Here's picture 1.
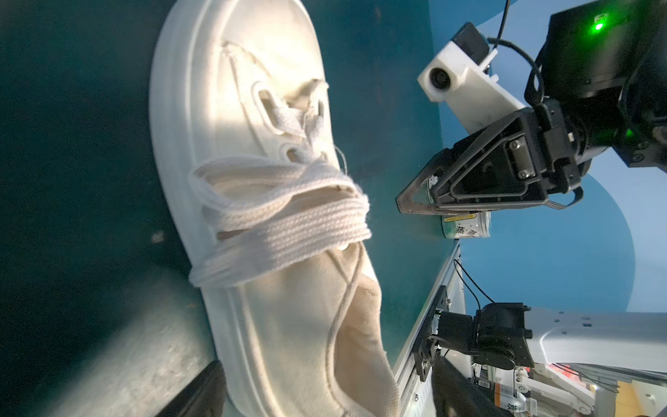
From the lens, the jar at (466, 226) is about 51.6 cm away.
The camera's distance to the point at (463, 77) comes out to 20.6 cm.
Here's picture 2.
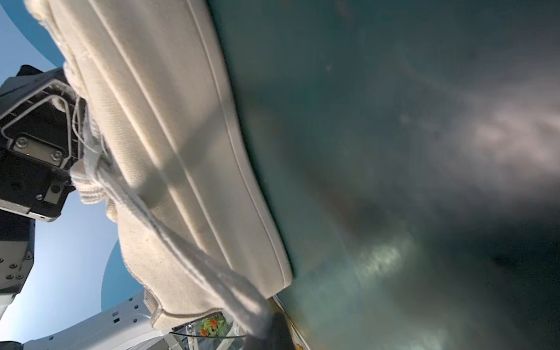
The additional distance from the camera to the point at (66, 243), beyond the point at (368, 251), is 64.6 cm.
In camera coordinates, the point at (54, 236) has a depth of 71.3 cm.
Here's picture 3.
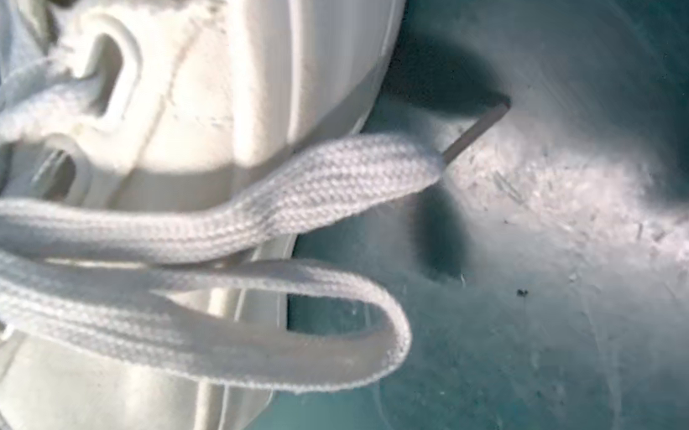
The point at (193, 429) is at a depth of 15.8 cm.
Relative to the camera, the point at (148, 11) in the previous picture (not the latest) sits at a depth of 9.3 cm.
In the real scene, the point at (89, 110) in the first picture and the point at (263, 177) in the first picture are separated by 7.9 cm, point to point.
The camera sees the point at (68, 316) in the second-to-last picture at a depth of 78.7 cm.
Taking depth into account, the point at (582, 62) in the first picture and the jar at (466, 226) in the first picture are 36.6 cm apart.
